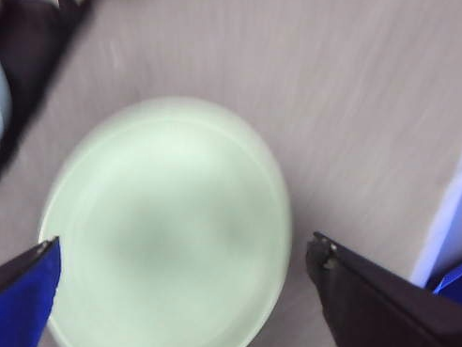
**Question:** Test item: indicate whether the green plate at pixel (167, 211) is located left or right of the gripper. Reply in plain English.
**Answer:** To center on the green plate, the arm must translate left.

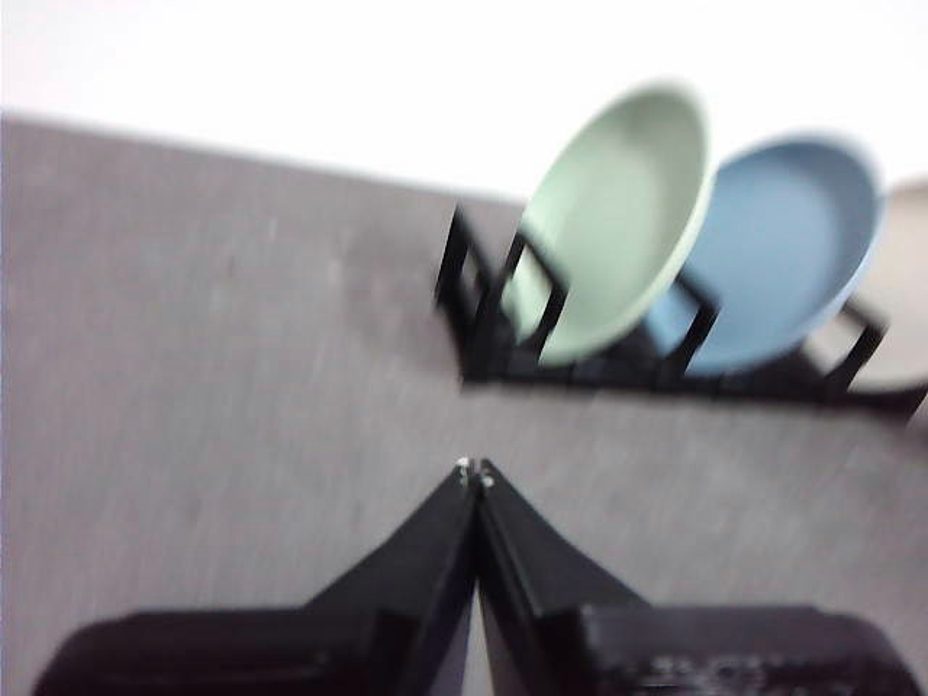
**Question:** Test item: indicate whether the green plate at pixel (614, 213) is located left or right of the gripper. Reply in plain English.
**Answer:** To center on the green plate at pixel (614, 213), the arm must translate right.

